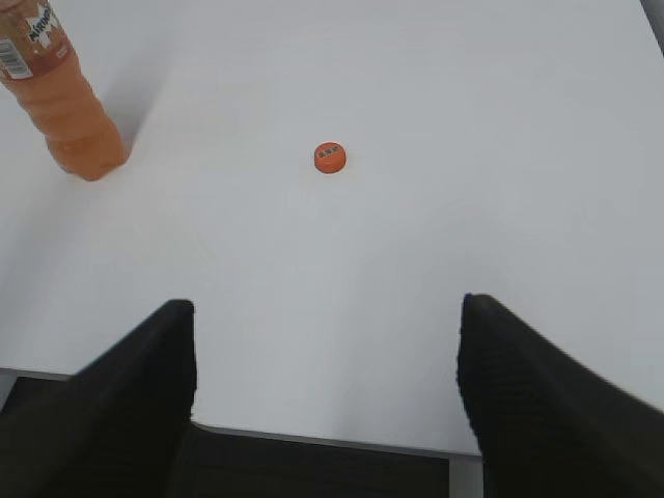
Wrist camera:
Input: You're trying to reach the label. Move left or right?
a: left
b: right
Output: a
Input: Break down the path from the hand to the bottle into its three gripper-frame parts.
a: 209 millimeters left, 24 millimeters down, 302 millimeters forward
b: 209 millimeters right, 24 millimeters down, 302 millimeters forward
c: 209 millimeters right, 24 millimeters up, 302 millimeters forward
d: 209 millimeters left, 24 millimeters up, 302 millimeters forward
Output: d
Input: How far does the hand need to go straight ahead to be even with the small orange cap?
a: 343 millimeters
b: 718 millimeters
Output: a
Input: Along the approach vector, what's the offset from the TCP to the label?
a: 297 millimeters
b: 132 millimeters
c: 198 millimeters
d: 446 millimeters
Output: a
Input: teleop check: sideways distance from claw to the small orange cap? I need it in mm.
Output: 7 millimeters right
